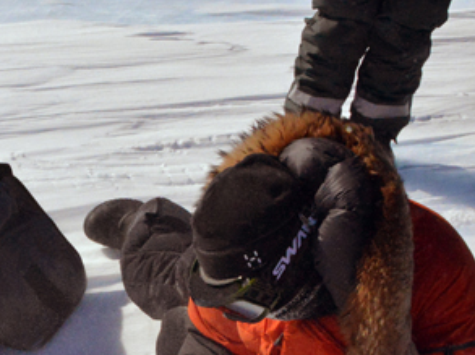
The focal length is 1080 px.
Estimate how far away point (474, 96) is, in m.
3.687
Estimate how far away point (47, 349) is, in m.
2.422
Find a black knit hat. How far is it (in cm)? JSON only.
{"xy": [247, 229], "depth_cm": 156.7}
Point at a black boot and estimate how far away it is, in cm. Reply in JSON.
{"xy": [111, 222], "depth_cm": 267.9}
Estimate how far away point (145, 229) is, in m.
2.497
